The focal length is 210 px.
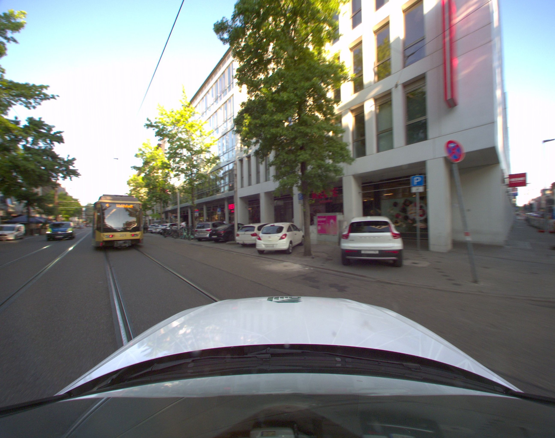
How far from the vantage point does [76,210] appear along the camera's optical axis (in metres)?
67.2

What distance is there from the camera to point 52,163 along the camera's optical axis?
21993mm

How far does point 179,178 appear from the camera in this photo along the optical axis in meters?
18.6

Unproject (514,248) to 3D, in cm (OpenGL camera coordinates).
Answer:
(1026, -133, -912)

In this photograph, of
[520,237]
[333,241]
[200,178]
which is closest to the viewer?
[333,241]

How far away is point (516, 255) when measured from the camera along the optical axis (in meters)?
7.52

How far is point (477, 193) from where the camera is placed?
33.3 feet

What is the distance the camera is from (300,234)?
1180 cm

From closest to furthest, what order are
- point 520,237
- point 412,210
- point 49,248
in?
point 412,210
point 520,237
point 49,248

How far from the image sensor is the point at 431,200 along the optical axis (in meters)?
8.64

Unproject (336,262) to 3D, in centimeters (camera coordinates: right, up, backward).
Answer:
(202, -164, -767)

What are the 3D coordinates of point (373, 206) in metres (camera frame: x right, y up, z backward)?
(6.30, 0.73, -14.16)

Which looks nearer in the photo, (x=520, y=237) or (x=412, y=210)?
(x=412, y=210)

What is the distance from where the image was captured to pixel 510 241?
37.2 ft

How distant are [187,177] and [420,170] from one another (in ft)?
58.6

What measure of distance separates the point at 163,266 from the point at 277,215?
1521 centimetres

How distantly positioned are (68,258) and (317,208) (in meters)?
15.6

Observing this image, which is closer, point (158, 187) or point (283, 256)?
point (283, 256)

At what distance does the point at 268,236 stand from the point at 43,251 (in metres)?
14.2

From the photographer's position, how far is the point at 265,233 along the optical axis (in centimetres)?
993

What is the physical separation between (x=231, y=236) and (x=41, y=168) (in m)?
28.3

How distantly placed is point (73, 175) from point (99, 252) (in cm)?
2294

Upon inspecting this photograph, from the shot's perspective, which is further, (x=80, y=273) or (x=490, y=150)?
(x=490, y=150)
